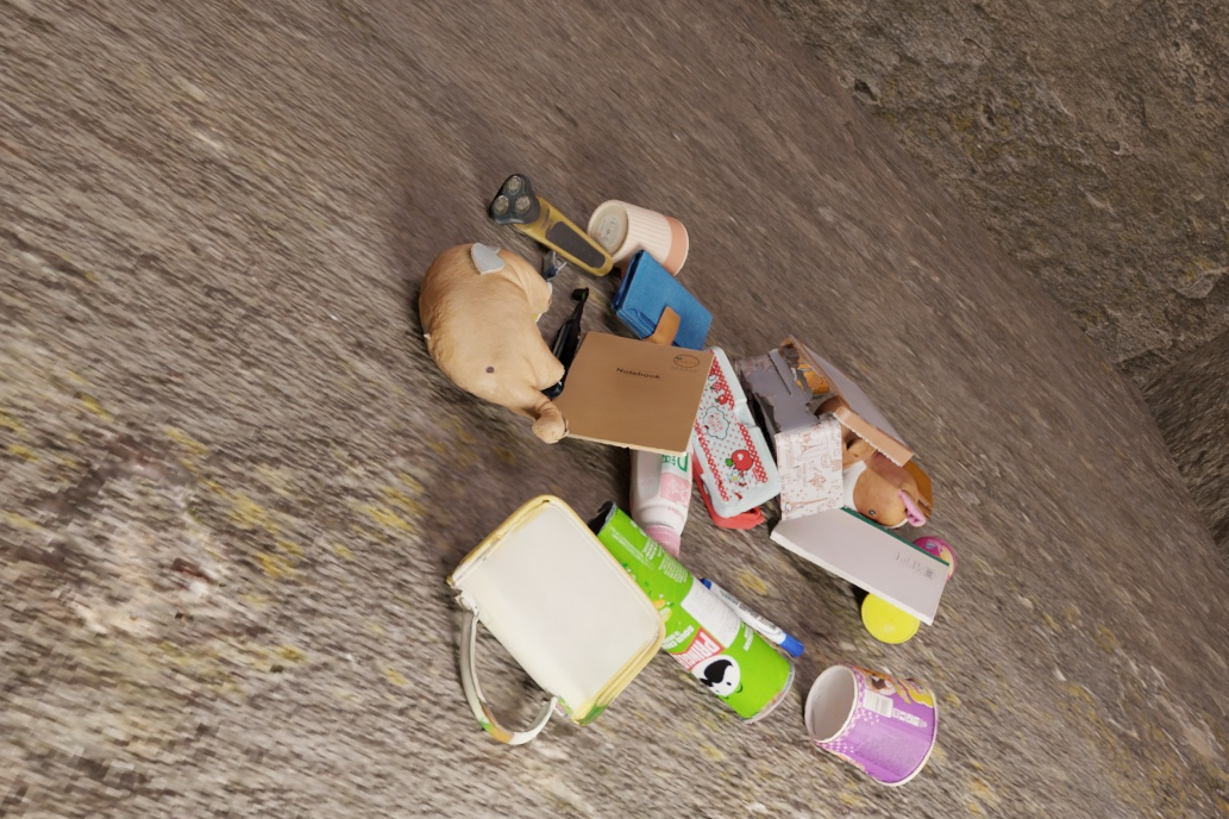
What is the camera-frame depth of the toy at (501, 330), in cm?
101.7
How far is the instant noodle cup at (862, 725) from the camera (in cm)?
110.1
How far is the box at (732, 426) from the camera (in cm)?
122.9
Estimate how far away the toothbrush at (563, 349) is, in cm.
118.0
